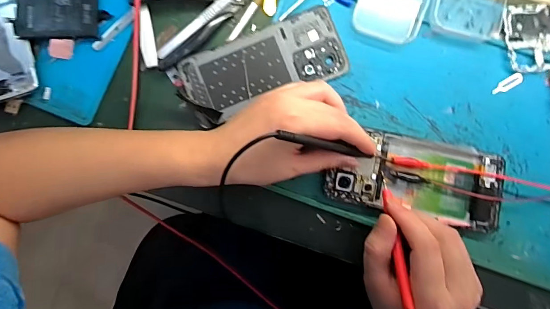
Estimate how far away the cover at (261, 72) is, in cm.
34.4
